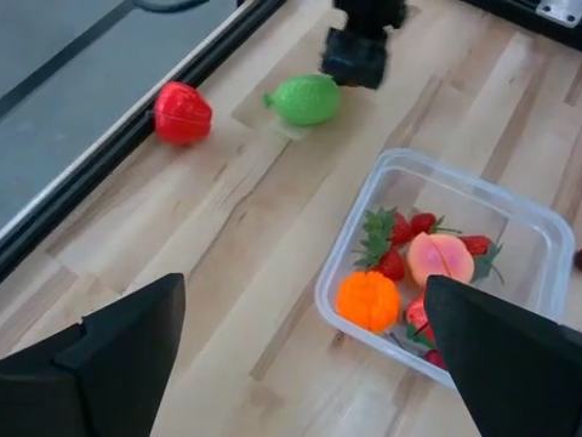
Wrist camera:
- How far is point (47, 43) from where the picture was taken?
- 1585 millimetres.
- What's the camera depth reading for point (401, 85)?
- 477 millimetres.
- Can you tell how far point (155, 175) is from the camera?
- 400 millimetres.
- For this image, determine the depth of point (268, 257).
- 370 millimetres.
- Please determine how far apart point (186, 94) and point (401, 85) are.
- 255 millimetres.
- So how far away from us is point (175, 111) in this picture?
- 379 millimetres.
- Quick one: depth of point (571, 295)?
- 376 millimetres.
